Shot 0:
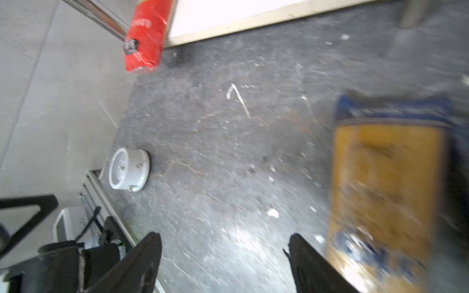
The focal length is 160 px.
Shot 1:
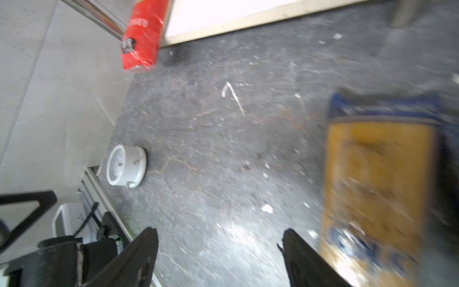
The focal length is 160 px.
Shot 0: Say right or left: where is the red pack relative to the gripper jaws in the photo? Left
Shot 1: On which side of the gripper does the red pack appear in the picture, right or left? Left
